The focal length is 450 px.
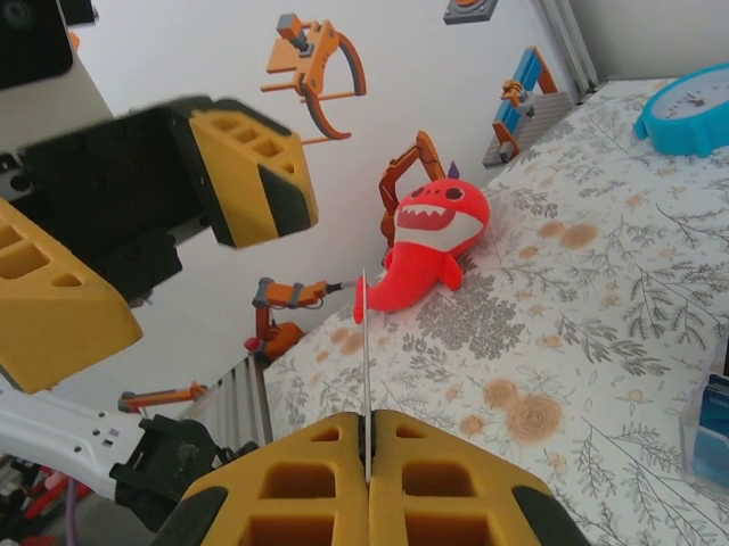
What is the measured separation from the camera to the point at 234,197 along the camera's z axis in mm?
181

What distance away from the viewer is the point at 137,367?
717 millimetres

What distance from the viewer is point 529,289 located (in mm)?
478

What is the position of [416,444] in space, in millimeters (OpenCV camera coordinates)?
(9, 29, 76)

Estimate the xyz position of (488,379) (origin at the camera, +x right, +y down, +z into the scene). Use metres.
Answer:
(0.117, 0.102, 0.427)

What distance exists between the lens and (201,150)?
0.586 feet

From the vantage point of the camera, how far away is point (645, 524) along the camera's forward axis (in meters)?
0.273

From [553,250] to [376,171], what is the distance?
32.9cm

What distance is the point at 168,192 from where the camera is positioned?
192 millimetres

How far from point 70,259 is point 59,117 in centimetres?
8.4

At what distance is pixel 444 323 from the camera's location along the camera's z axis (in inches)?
20.55

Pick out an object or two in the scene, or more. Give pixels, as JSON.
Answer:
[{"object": "card", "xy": [366, 345]}]

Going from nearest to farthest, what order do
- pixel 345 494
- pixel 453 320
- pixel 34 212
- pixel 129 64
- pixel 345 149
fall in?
pixel 345 494
pixel 34 212
pixel 453 320
pixel 129 64
pixel 345 149

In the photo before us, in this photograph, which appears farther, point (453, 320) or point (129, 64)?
point (129, 64)

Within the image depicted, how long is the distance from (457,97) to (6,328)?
72.3 centimetres

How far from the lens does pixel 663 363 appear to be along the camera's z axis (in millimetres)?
336

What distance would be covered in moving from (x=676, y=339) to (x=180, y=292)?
63.5cm

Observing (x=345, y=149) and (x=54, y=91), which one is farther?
(x=345, y=149)
